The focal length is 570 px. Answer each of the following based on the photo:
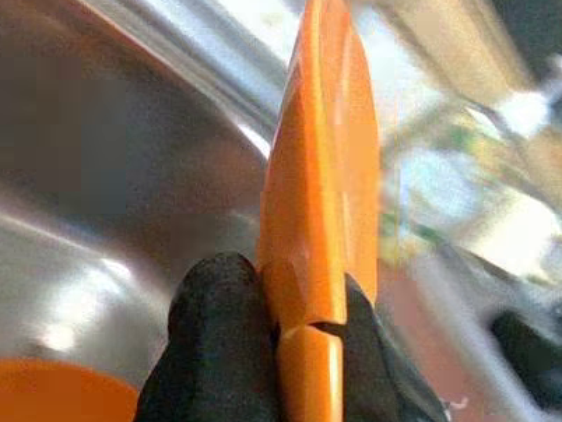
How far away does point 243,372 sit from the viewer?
0.06m

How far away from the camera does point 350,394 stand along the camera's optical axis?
6.1cm

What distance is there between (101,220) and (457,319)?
0.937ft

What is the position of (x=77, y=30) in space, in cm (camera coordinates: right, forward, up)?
(-10.6, 28.7, 9.4)

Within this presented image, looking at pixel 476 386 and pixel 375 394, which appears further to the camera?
pixel 476 386

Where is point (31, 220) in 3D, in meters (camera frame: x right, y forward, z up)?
(-0.163, 0.352, -0.006)

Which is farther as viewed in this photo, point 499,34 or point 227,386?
point 499,34

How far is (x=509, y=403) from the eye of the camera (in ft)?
1.39

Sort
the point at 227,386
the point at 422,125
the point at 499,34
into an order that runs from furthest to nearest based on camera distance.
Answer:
the point at 499,34 → the point at 422,125 → the point at 227,386

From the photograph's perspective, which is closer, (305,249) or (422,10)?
(305,249)

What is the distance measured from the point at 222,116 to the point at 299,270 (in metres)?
0.29

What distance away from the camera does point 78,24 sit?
0.29 meters

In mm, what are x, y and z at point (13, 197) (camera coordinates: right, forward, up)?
(-168, 339, 8)

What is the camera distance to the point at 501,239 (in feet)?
1.78

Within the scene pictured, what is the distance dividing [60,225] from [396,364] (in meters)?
0.34

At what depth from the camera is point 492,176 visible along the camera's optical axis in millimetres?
420

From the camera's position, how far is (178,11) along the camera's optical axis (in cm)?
36.1

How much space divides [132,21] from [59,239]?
0.499 feet

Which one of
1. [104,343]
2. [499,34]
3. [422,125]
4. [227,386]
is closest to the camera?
[227,386]

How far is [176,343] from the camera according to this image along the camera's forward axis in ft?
0.23

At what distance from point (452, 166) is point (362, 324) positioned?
36.8 centimetres

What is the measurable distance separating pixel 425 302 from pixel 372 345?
0.42m

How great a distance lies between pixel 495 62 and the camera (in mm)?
554
